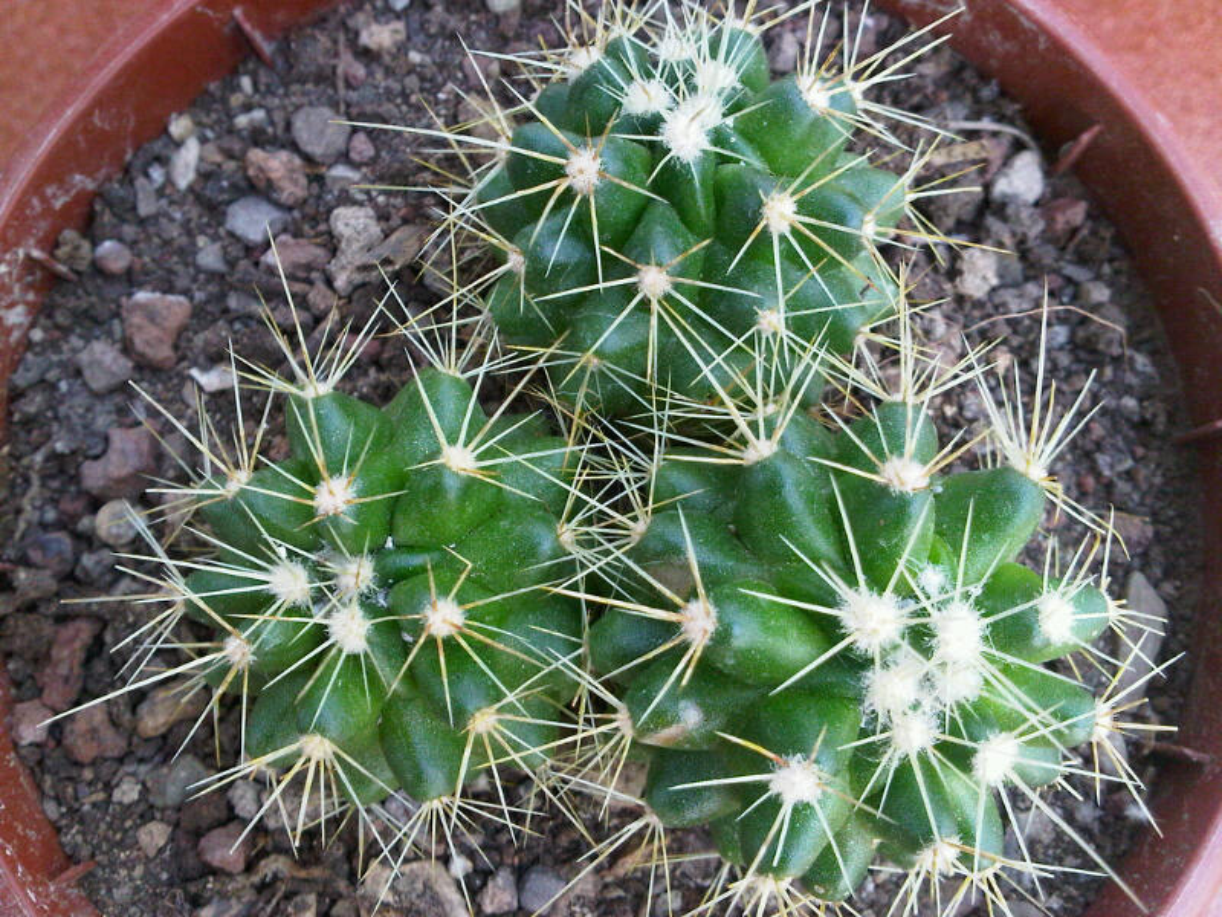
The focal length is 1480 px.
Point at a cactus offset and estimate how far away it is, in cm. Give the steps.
Position in the image: (375, 593)
Endpoints: (324, 336), (429, 845)
Size in pixels = √((429 - 324)² + (845 - 336)²) = 520 px
Physical size ≈ 4.4 cm
Distance from the camera = focal length × physical size / size in pixels = 1480 × 4.4 / 520 = 12.5 cm
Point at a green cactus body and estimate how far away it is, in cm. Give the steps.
Position in the image: (846, 653)
Endpoints: (627, 557), (1089, 735)
Size in pixels = √((1089 - 627)² + (735 - 557)²) = 495 px
Physical size ≈ 3.8 cm
Distance from the camera = focal length × physical size / size in pixels = 1480 × 3.8 / 495 = 11.4 cm
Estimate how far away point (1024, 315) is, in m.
0.163
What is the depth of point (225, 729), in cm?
14.9
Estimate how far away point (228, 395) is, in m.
0.160
